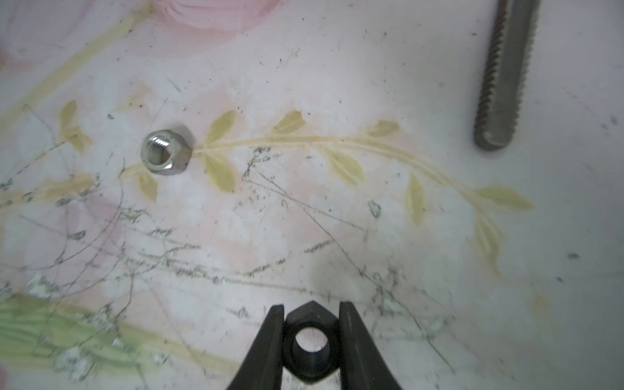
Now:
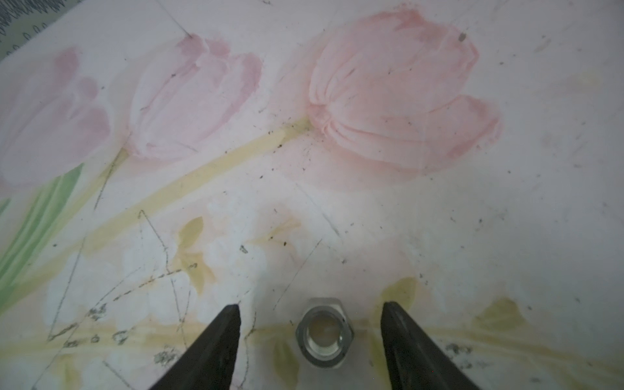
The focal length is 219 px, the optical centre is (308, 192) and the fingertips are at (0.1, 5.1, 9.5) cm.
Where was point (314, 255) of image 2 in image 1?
[163, 109]
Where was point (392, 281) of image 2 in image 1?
[218, 116]
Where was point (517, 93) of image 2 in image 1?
out of view
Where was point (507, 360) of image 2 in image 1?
[292, 149]
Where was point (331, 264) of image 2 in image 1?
[176, 113]
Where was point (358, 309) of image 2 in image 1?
[195, 139]
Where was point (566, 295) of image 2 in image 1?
[333, 100]
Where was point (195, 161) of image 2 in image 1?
[62, 56]
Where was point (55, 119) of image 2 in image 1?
out of view
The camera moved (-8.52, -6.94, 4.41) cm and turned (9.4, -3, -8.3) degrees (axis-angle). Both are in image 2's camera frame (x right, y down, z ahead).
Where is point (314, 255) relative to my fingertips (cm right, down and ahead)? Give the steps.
Match in image 1: (163, 109)
Lens distortion: small, but non-square pixels can throw off triangulation
Depth by eye ≈ 11.3 cm
Right of the camera ≈ 0.3 cm
Down from the camera ≈ 3.0 cm
From the fingertips = (right, down, depth) − fingertips = (0.3, 3.0, 11.3) − (0.1, 5.1, 9.5) = (0.2, -2.1, 1.8) cm
Is that point where the fingertips would close? no
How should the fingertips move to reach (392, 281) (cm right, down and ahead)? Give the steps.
Match in image 1: (218, 116)
Lens distortion: small
Without the rotation = (218, 116) rotated by (-9.4, 3, 8.3) degrees = (243, 145)
Parallax in x = 243 − 392 = -149 px
Pixels from centre = 243 − 308 = -65 px
Depth = (focal length × move right − pixels from centre × move ahead) ÷ parallax = (219 × (-8.52) − (-65) × 4.41) ÷ (-149) = (-1865.88 − (-286.65)) ÷ (-149) = -1579.23 ÷ (-149) = 10.6 cm
Right of the camera ≈ 4.0 cm
Down from the camera ≈ 4.0 cm
From the fingertips = (right, down, depth) − fingertips = (4.0, 4.0, 10.6) − (0.1, 5.1, 9.5) = (3.9, -1.1, 1.1) cm
Is that point where the fingertips would close? maybe
